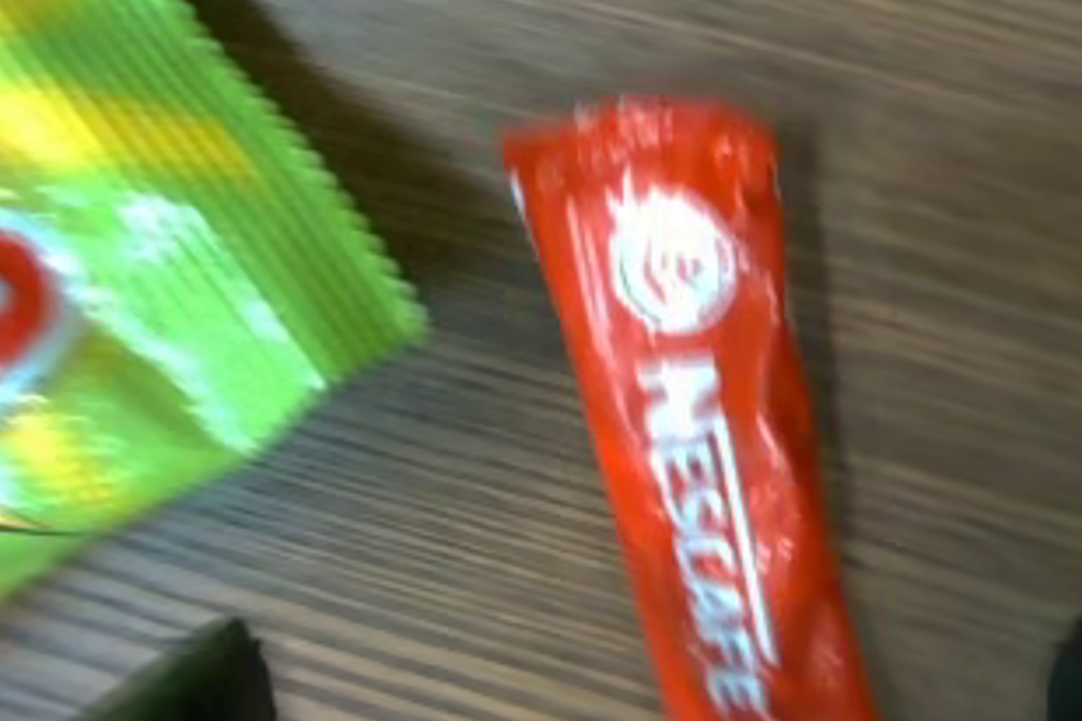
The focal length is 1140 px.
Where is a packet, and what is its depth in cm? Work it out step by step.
Pixel: (646, 176)
Opposite edges: (620, 544), (818, 487)
Span in pixels = sqrt((818 - 620)**2 + (544 - 487)**2) = 206 px
Actual span ~ 2.6 cm
Depth = focal length * actual span / span in pixels = 1140 * 2.6 / 206 = 14.4 cm
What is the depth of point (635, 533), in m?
0.145
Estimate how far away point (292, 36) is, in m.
0.149
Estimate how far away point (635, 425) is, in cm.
14.0
